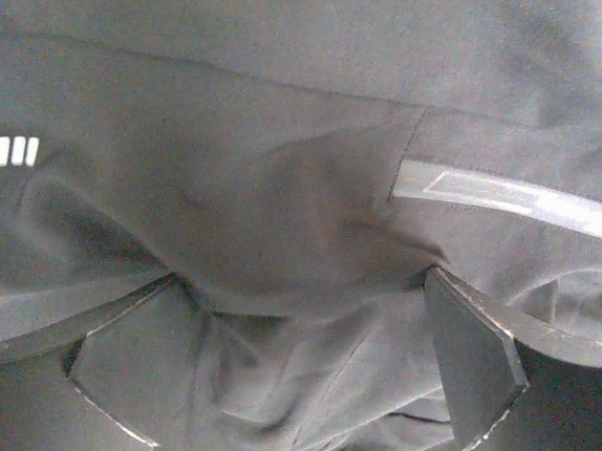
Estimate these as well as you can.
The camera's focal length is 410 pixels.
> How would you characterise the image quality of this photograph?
Grainy and slightly soft.
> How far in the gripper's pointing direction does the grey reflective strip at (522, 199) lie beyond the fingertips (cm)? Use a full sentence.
The forward distance from the fingertips along the gripper's pointing direction to the grey reflective strip at (522, 199) is 1.7 cm.
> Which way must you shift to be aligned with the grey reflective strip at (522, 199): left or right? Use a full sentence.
For alignment with the grey reflective strip at (522, 199), the direction of travel is right.
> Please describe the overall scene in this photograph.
A dark grey piece of fabric with seams and folds fills the view, with a pale strip on the right and small light bars at the left edge. Two gripper fingers extend in from the lower left and lower right, and the fabric is bunched into wrinkles around and between them.
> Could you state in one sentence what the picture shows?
The picture shows a close view of wrinkled dark grey fabric with light-coloured markings, with two gripper fingers in contact with it.
